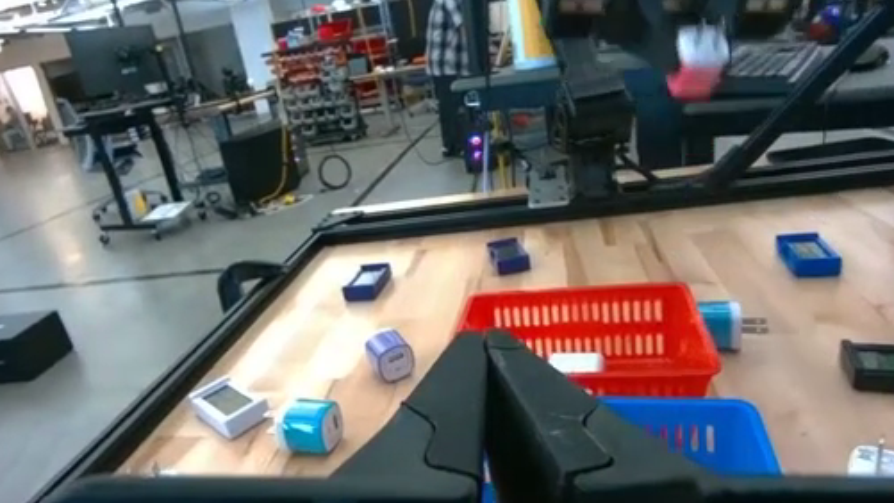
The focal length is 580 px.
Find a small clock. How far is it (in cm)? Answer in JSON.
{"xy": [229, 407], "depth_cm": 42.6}
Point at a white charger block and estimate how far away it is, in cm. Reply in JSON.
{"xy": [386, 346], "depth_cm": 44.4}
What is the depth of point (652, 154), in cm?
98.3
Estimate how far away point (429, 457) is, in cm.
6.0
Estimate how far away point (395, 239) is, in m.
0.755
